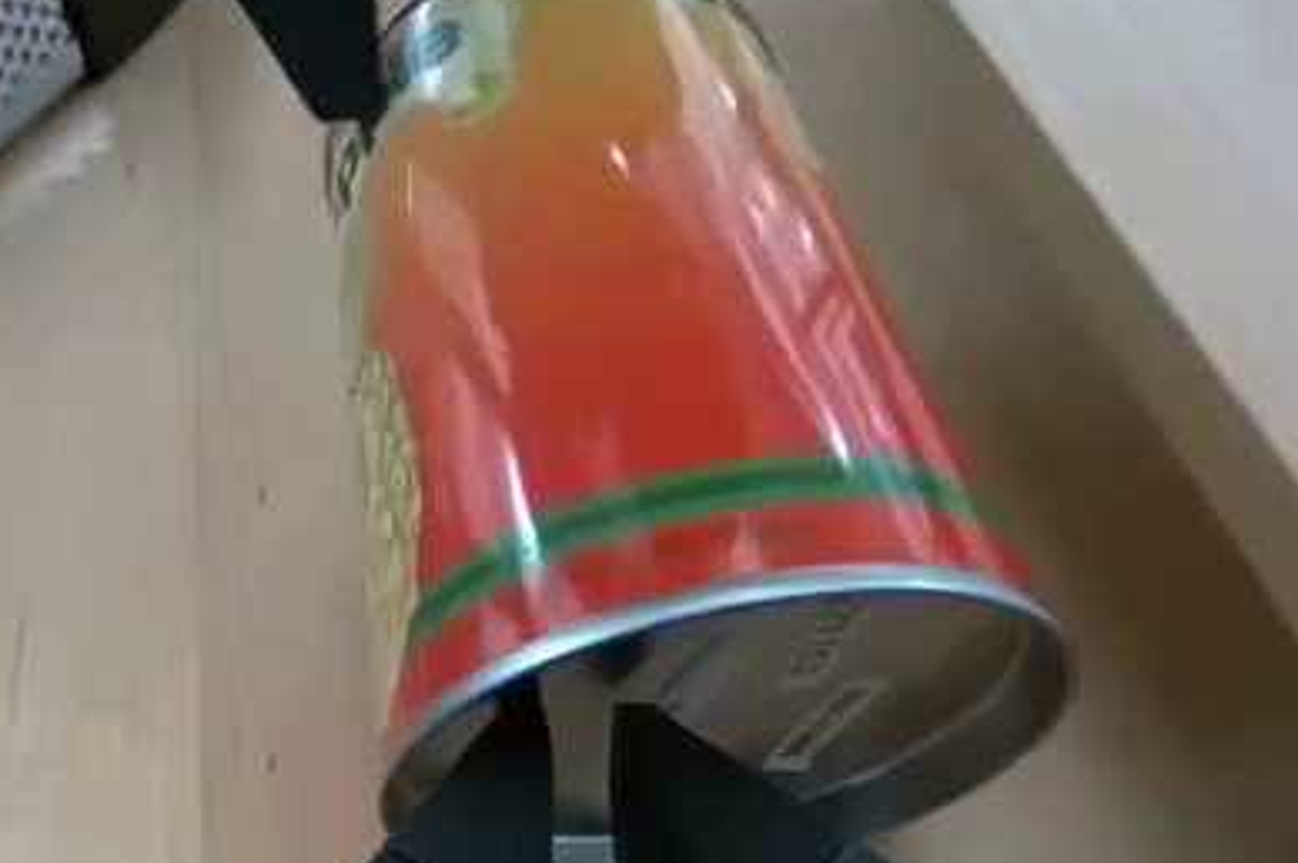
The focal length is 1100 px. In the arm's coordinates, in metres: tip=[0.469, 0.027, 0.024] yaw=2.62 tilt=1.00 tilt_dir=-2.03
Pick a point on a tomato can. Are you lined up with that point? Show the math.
Tomato can: pixel (684, 533)
Spot straight below the gripper: (596, 766)
Offset right in the image ≈ 0.008 m
Offset up in the image ≈ 0.008 m
Image right, in the arm's axes = (cos(yaw), sin(yaw)) = (cos(2.62), sin(2.62)) = (-0.867, 0.498)
Image up, in the arm's axes = (-sin(yaw), cos(yaw)) = (-0.498, -0.867)
Move = offset right × image right + offset up × image up = 0.008 × (-0.867, 0.498) + 0.008 × (-0.498, -0.867) = (-0.011, -0.003) m
Goal = tip + move = (0.469, 0.027) + (-0.011, -0.003) = (0.458, 0.024) m
Length of the move = √((-0.011)² + (-0.003)²) = 0.011 m
Lined up (within 0.02 m)? 0.011 < 0.02, so yes
